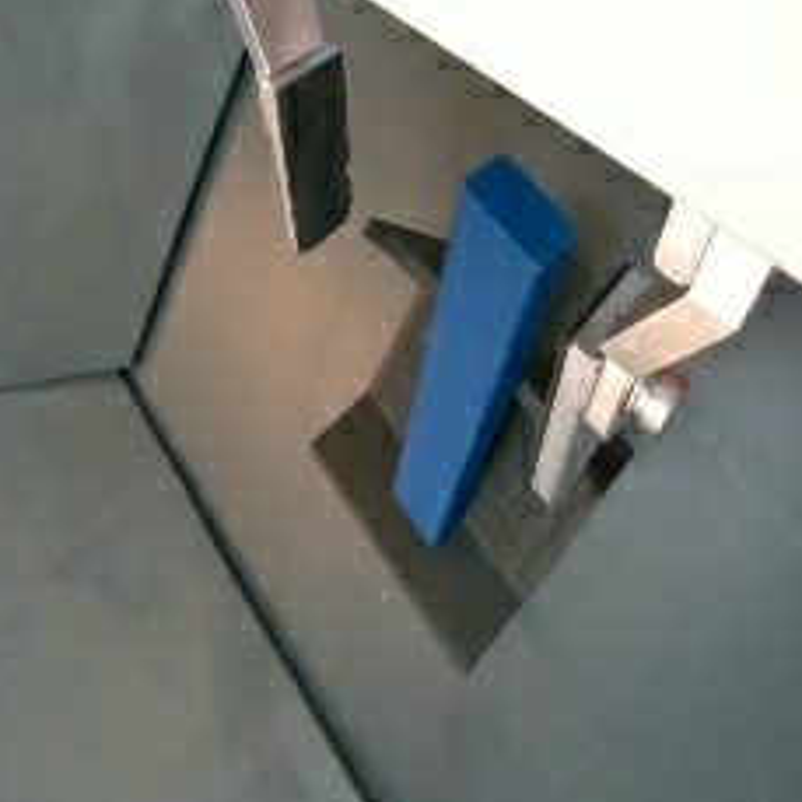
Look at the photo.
**Length of the bar near (481, 351) (longest side), in m?**
0.146

**Looking at this photo, what's the depth of the bar near (481, 351), in m?**
0.184

